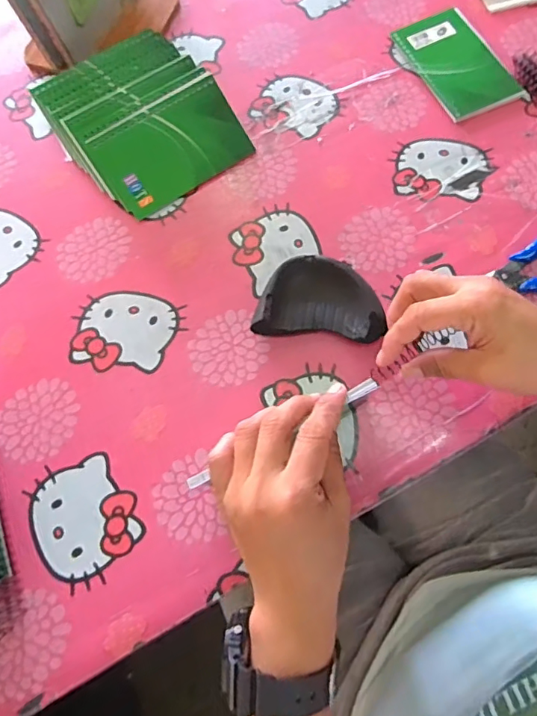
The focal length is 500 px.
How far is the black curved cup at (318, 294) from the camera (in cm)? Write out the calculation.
Endpoints: (254, 312), (386, 323)
True size: about 10.9 cm
Size in pixels = sqrt((386 - 254)^2 + (323 - 312)^2) = 132 px
Distance = focal length * true size / size in pixels = 500 * 10.9 / 132 = 41.3 cm
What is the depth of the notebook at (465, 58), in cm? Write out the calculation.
Endpoints: (417, 21), (491, 110)
True size: about 11.8 cm
Size in pixels = sqrt((491 - 417)^2 + (110 - 21)^2) = 116 px
Distance = focal length * true size / size in pixels = 500 * 11.8 / 116 = 50.9 cm
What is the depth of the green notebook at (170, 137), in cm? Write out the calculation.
Endpoints: (108, 187), (234, 112)
True size: about 13.7 cm
Size in pixels = sqrt((234 - 108)^2 + (187 - 112)^2) = 147 px
Distance = focal length * true size / size in pixels = 500 * 13.7 / 147 = 46.6 cm
